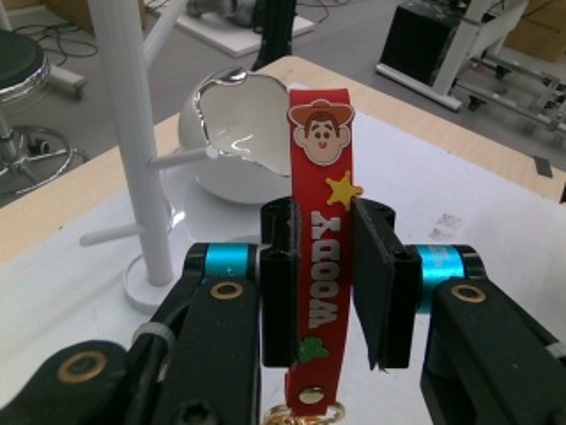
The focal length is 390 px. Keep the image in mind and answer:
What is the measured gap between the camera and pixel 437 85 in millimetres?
1893

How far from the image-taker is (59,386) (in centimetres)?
5.1

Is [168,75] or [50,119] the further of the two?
[168,75]

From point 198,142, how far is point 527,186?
0.452 meters

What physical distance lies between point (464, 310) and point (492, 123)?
2.054 metres

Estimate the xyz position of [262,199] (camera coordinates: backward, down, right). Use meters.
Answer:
(-0.352, -0.012, -0.019)

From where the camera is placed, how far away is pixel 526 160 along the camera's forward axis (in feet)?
1.852

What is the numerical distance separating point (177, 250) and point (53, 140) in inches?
47.21

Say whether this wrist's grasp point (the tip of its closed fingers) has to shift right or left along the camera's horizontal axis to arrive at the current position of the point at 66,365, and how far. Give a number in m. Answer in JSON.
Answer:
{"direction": "left", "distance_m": 0.042}

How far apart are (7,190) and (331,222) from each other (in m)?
1.296

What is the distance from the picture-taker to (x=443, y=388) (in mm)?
70

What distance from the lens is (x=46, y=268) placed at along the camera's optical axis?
0.320m

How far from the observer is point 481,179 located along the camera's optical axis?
48.4cm

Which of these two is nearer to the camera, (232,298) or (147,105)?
(232,298)

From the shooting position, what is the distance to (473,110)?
74.36 inches

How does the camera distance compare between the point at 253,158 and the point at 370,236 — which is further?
the point at 253,158

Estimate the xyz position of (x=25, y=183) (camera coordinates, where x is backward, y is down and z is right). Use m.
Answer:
(-1.119, -0.085, -0.751)

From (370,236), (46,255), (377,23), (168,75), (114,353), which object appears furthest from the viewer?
(377,23)

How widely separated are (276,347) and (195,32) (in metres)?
2.183

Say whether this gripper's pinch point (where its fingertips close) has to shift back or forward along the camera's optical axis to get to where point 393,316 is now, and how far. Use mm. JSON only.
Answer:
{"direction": "back", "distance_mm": 39}

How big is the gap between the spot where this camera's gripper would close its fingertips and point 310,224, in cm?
1.9

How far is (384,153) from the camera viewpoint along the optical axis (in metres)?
0.496

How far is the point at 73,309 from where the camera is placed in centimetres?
30.0

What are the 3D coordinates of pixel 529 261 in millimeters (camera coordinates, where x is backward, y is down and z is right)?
(-398, 51, 259)

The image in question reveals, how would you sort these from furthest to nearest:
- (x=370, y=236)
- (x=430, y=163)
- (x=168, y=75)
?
(x=168, y=75), (x=430, y=163), (x=370, y=236)

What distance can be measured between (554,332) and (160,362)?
396mm

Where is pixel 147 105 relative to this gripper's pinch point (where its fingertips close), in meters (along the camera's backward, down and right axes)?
(-0.088, -0.064, -0.082)
